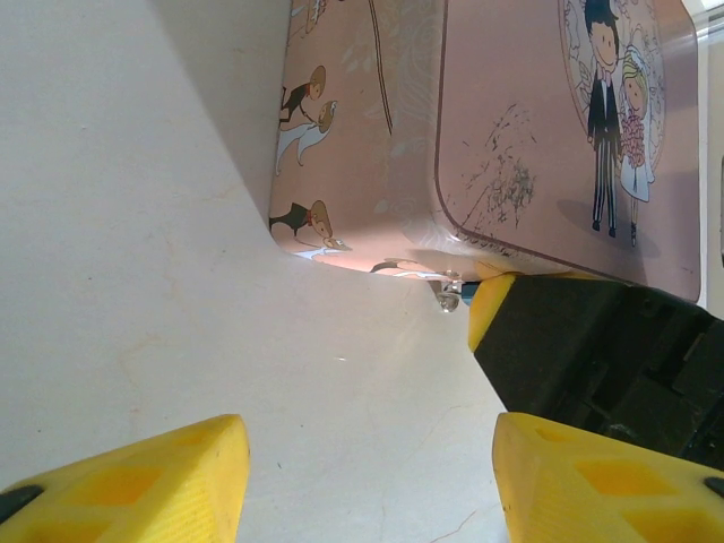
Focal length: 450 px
Find the depth of the point at (x=535, y=483). Use millimetres. Answer: Estimated at 72 mm.
Find the depth of the small silvery fitting seen at (x=449, y=298). Use millimetres. Answer: Estimated at 239 mm.
Find the depth of the table seen at (x=136, y=226). Use millimetres. Answer: Estimated at 143 mm.
Find the depth of the point at (x=408, y=466). Use millimetres. Answer: Estimated at 220 mm.
Find the depth of the point at (x=696, y=319). Use millimetres. Answer: Estimated at 128 mm.
Find the depth of the point at (x=190, y=16). Use millimetres. Answer: Estimated at 156 mm.
I want to know how far the pink tin seen at (x=532, y=125) is from the camera. Use millimetres. Answer: The depth is 145 mm.
What's the camera's distance to the point at (x=8, y=423), in millimetres? Answer: Depth: 120 mm.
